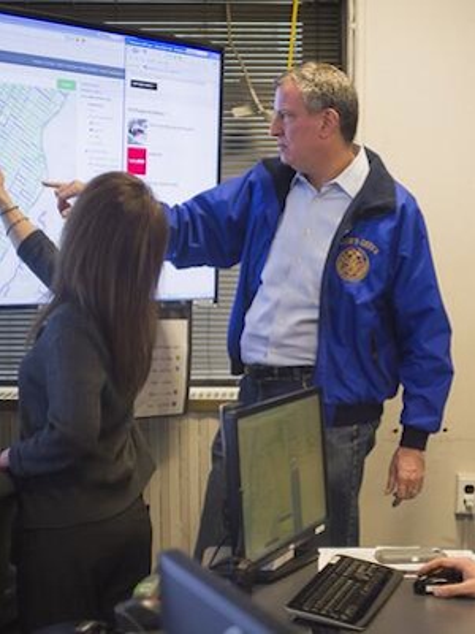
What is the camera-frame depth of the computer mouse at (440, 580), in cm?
174.0
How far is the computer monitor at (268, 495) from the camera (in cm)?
168.1
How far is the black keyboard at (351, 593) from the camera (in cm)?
166.4
